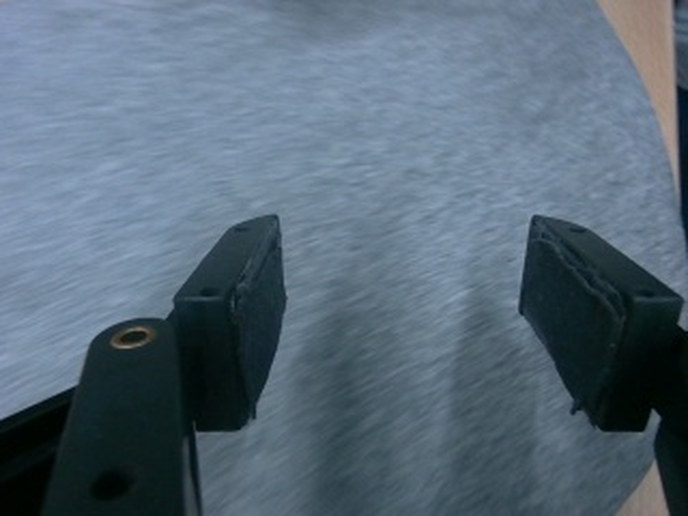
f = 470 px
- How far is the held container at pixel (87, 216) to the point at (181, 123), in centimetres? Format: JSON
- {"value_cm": null}
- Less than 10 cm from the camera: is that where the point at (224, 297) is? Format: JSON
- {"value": true}
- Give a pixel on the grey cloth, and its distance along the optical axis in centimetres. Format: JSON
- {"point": [377, 162], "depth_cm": 14.1}
